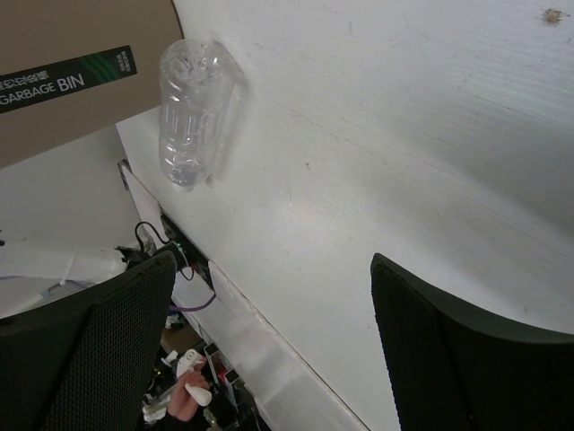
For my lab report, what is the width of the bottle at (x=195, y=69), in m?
0.061
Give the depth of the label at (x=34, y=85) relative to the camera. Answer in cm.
28.6
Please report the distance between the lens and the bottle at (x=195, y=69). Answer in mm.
300
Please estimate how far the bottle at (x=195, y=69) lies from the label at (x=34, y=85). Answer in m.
0.132
